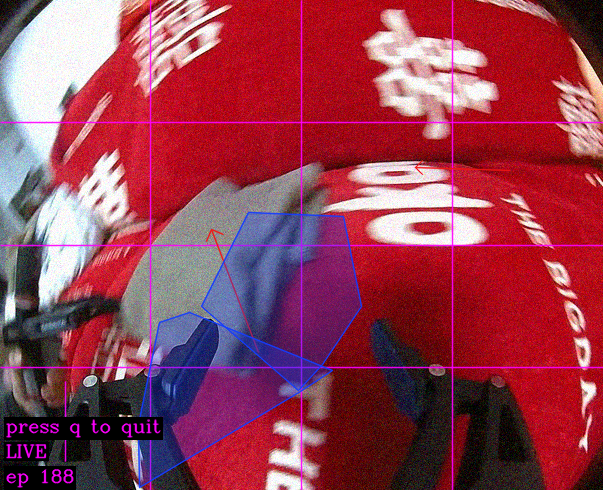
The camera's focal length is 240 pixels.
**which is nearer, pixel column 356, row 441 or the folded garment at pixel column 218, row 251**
pixel column 356, row 441

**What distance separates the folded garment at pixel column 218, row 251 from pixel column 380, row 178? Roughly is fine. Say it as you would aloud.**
twenty-five centimetres

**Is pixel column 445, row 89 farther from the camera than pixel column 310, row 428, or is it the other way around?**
pixel column 445, row 89

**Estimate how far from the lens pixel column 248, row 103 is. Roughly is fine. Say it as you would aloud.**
thirty-three centimetres

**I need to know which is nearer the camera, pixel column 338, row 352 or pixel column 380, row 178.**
pixel column 338, row 352

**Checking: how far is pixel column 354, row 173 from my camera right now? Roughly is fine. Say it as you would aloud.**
thirty-six centimetres

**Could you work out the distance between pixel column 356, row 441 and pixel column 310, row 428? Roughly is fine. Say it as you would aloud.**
three centimetres

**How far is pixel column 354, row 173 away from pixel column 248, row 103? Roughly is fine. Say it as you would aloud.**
twenty centimetres

